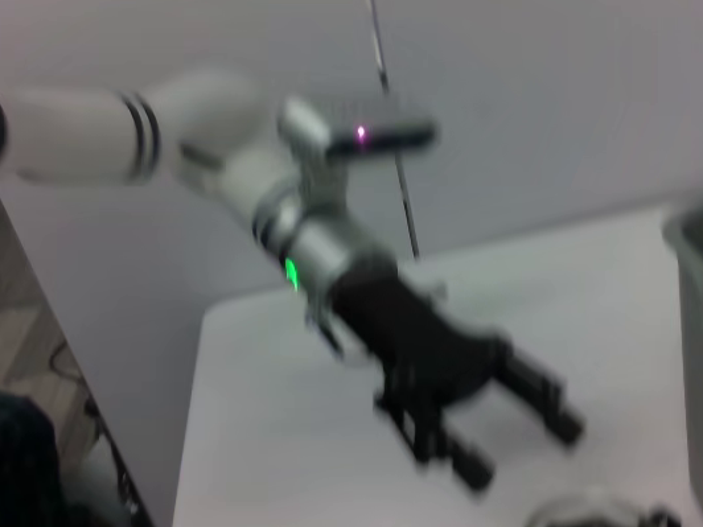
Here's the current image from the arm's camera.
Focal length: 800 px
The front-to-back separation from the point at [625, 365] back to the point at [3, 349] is 1.642 m.
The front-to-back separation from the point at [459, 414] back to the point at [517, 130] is 0.185 m.
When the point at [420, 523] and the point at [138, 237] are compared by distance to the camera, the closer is the point at [420, 523].
